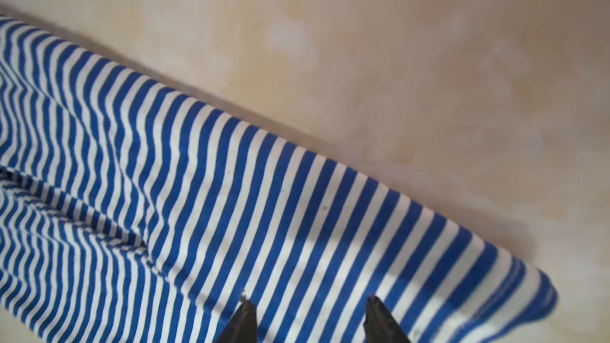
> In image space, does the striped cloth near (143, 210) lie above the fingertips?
Yes.
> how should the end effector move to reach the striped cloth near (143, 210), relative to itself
99mm to the left, 6mm up and 57mm forward, relative to the hand.
